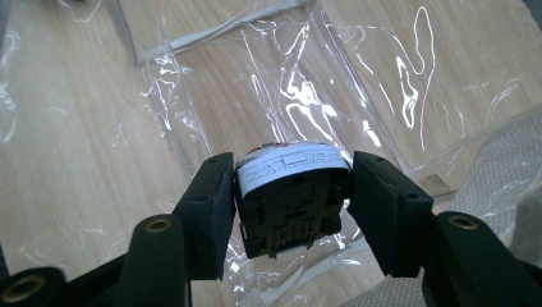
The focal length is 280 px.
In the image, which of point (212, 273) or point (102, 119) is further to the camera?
point (102, 119)

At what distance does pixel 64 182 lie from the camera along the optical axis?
0.746 feet

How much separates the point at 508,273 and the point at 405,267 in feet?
0.086

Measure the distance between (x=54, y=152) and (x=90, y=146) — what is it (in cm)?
2.8

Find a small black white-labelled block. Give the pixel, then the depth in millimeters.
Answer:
[290, 197], 94 millimeters

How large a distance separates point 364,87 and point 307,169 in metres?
0.221

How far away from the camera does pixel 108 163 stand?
235 millimetres

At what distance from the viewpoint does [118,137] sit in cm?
24.1

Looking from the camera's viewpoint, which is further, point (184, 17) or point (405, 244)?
point (184, 17)

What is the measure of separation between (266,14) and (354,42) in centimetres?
9.6

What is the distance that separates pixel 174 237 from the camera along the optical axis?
6.3 cm

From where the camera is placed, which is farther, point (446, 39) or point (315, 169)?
point (446, 39)

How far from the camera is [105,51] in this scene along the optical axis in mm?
257

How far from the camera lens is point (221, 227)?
79 millimetres

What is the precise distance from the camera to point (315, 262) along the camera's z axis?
24.4 cm

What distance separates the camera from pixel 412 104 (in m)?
0.288

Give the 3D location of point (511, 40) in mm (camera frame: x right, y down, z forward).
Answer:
(283, -132, 324)

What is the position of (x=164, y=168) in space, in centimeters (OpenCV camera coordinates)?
(-9.2, 1.3, 24.1)
